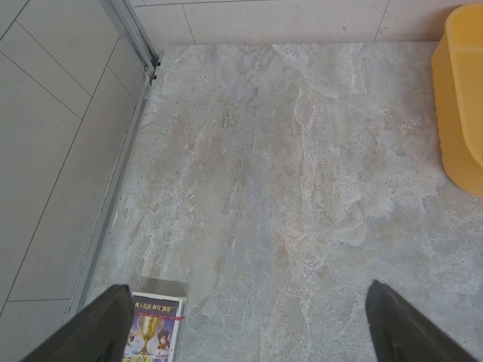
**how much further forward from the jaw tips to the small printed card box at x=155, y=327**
0.090 metres

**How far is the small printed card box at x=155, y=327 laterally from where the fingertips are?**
Left 0.097 metres

